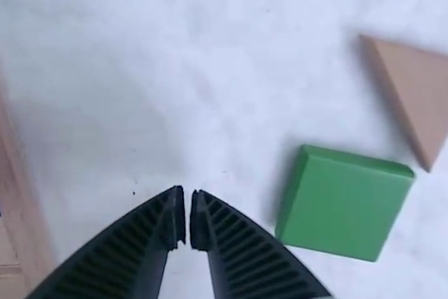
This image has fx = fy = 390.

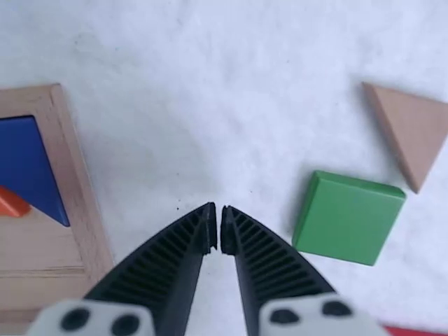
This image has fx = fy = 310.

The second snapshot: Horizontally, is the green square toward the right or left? right
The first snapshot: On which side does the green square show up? right
